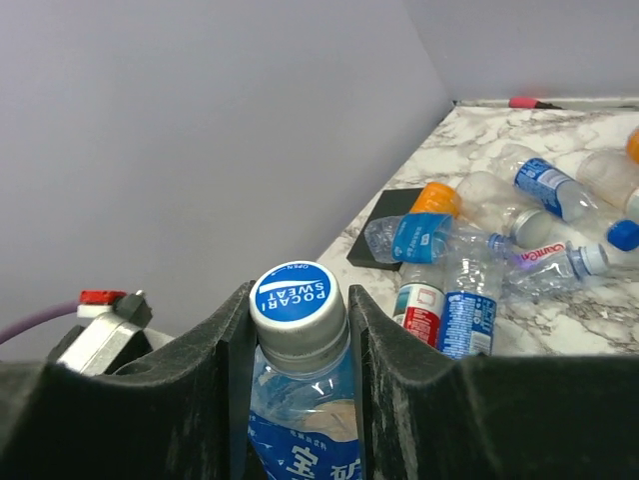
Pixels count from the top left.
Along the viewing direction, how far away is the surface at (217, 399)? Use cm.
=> Roughly 8.1 cm
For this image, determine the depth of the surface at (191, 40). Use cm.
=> Roughly 59.9 cm
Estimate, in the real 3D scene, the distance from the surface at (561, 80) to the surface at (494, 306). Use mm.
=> Roughly 447 mm
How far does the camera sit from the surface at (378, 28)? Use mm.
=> Roughly 740 mm
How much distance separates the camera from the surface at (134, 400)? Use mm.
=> Roughly 46 mm
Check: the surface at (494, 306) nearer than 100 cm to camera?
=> Yep
